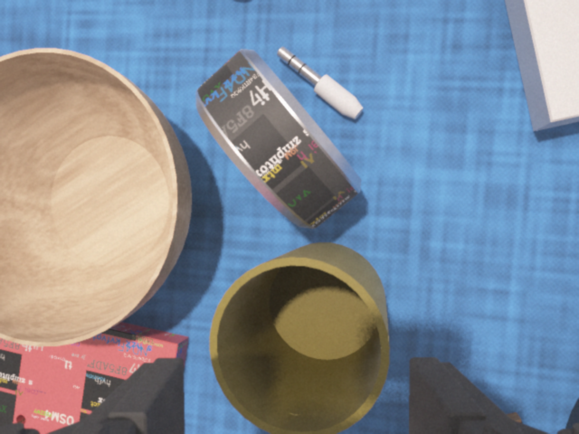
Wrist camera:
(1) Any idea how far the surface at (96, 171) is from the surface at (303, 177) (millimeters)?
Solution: 155 millimetres
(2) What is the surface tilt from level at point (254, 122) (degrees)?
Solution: 1 degree
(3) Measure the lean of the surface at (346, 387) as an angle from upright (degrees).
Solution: 0 degrees
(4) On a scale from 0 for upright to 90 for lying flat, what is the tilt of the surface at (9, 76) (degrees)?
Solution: 8 degrees
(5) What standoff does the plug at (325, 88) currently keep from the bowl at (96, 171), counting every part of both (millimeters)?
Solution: 71 millimetres
